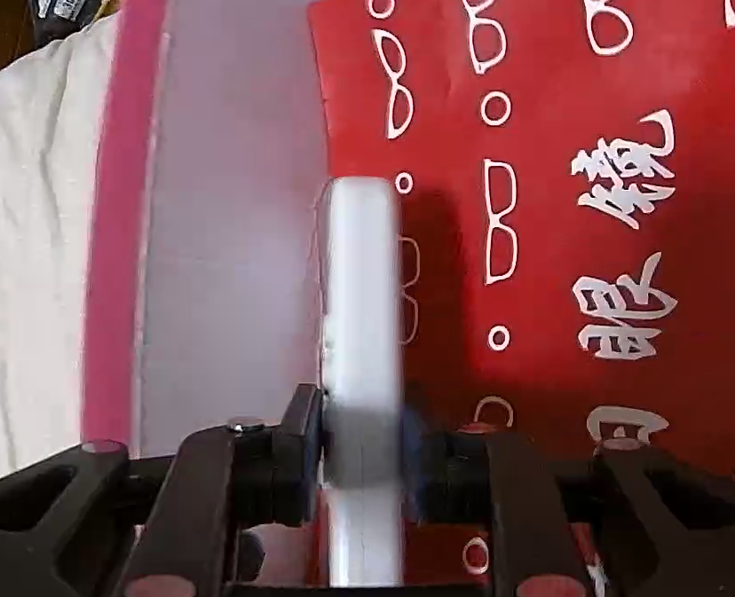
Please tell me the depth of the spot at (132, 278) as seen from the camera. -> From the lens, the spot at (132, 278) is about 7.1 in away.
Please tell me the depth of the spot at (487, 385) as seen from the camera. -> From the lens, the spot at (487, 385) is about 6.9 in away.
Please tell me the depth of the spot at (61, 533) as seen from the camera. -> From the lens, the spot at (61, 533) is about 2.6 in away.
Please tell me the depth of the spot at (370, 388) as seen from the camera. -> From the lens, the spot at (370, 388) is about 5.4 in away.
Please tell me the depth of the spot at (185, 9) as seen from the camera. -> From the lens, the spot at (185, 9) is about 7.4 in away.
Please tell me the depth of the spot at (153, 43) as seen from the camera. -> From the lens, the spot at (153, 43) is about 7.1 in away.
